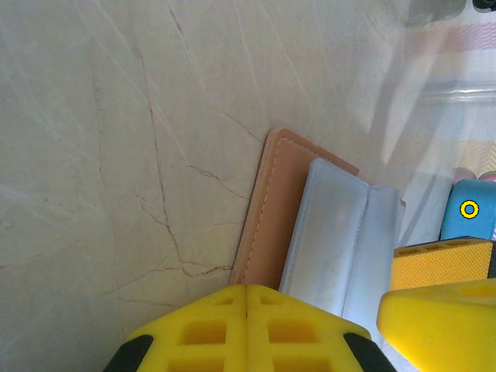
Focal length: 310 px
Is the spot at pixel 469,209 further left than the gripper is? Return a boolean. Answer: false
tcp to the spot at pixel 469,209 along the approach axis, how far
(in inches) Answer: approx. 8.7 inches
